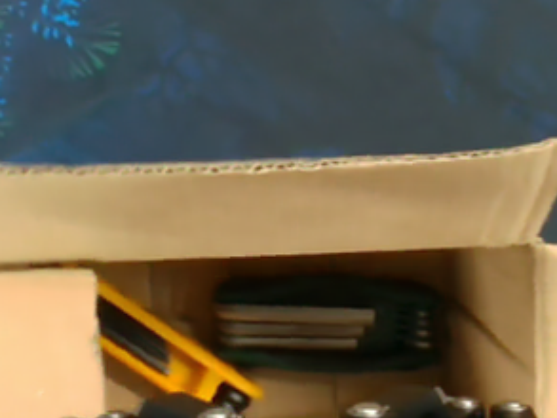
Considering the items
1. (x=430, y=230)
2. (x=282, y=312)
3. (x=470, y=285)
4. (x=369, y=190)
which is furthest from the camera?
(x=282, y=312)

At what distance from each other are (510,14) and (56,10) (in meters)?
0.230

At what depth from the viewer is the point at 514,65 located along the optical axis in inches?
17.25

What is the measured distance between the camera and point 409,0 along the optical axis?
1.424ft

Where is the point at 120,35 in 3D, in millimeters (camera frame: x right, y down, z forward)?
(-79, -87, 430)

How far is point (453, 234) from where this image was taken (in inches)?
11.08

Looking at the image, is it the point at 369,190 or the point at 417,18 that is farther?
the point at 417,18

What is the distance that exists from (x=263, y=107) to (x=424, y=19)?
0.094 m

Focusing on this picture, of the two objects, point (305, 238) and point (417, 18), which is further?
point (417, 18)

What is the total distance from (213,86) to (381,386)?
174 mm

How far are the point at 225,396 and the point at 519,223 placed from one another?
0.636 feet

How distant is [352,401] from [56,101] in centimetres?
21.3

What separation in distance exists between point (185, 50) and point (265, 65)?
4.1 cm

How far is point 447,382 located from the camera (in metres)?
0.428

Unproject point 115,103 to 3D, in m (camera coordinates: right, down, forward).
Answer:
(-0.082, -0.053, 0.433)

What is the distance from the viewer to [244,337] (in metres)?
0.420

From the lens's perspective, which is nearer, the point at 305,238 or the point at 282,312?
the point at 305,238

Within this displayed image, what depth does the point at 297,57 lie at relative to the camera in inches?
17.09

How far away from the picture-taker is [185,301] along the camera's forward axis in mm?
432

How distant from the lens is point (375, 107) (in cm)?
43.7

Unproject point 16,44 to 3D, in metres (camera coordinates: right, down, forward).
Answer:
(-0.130, -0.082, 0.429)

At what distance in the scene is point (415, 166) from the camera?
24.9 centimetres

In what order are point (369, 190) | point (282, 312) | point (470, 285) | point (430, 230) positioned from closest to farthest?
1. point (369, 190)
2. point (430, 230)
3. point (470, 285)
4. point (282, 312)
